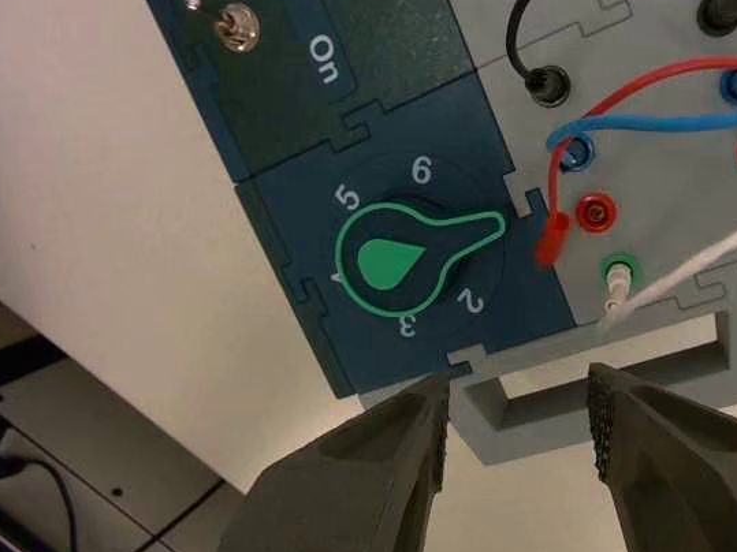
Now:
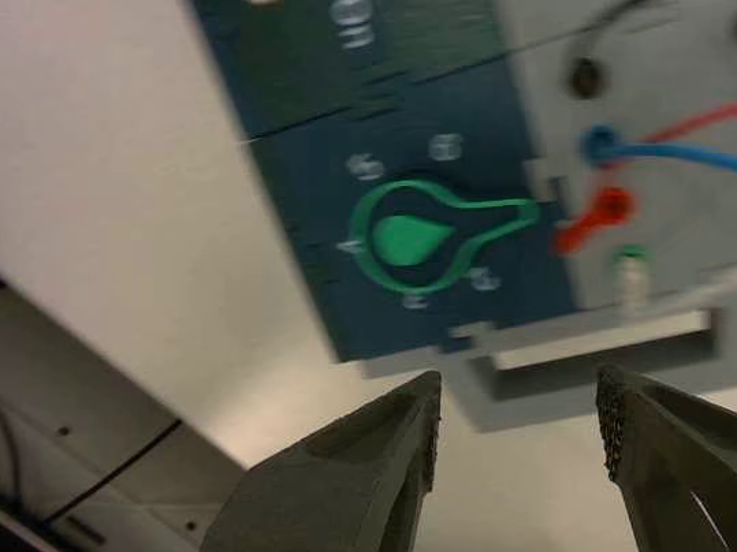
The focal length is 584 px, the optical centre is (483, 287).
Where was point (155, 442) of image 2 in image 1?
[201, 499]
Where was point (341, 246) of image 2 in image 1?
[332, 278]
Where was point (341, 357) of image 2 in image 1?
[342, 391]
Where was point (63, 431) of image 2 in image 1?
[116, 492]
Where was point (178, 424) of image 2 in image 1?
[224, 481]
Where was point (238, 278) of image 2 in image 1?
[257, 325]
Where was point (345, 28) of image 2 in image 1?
[322, 64]
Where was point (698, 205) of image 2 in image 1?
[683, 203]
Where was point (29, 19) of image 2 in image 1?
[64, 101]
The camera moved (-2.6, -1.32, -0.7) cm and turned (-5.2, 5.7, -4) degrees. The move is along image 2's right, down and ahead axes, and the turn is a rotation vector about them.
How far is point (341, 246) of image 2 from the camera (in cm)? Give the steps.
Same point in image 1: (332, 278)
Lens distortion: small
Corrected for the turn = (332, 278) rotated by (5.2, -5.7, 4) degrees = (270, 211)
Parallax in x = 270 - 341 = -71 px
Pixels from centre = 270 - 483 = -213 px
Depth = (focal length * move right - pixels from centre * move ahead) / parallax = (584 * (-2.6) - (-213) * (-0.7)) / (-71) = (-1518.4 - 149.1) / (-71) = -1667.5 / (-71) = 23.5 cm
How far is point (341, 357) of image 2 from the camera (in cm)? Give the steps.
Same point in image 1: (342, 391)
Lens distortion: small
Corrected for the turn = (342, 391) rotated by (5.2, -5.7, 4) degrees = (276, 327)
Parallax in x = 276 - 341 = -65 px
Pixels from centre = 276 - 483 = -207 px
Depth = (focal length * move right - pixels from centre * move ahead) / parallax = (584 * (-2.6) - (-207) * (-0.7)) / (-65) = (-1518.4 - 144.9) / (-65) = -1663.3 / (-65) = 25.6 cm
